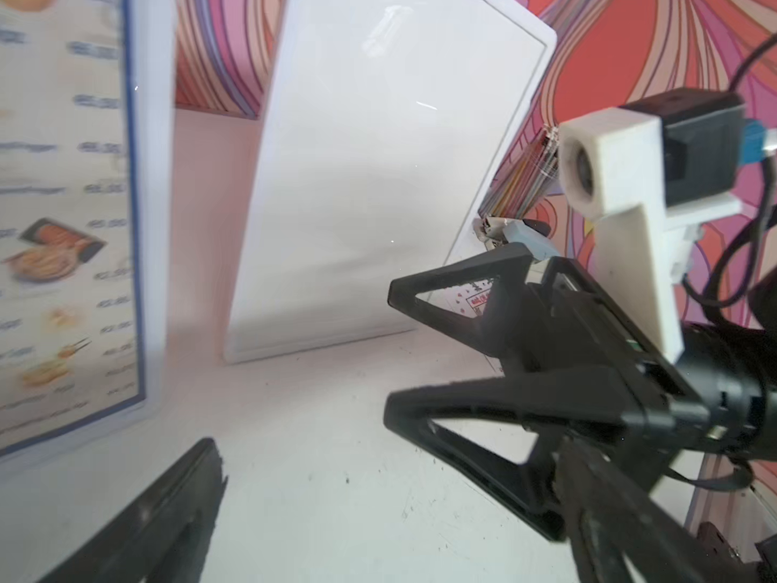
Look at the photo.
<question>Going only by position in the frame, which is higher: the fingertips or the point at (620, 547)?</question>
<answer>the fingertips</answer>
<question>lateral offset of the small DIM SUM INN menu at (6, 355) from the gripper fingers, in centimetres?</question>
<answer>left: 17.9 centimetres</answer>
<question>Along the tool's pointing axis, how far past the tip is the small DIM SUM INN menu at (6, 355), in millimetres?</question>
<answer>about 69 millimetres</answer>
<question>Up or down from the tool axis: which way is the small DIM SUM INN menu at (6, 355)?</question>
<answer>down</answer>
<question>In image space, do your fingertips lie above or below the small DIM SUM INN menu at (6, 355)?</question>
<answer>below</answer>
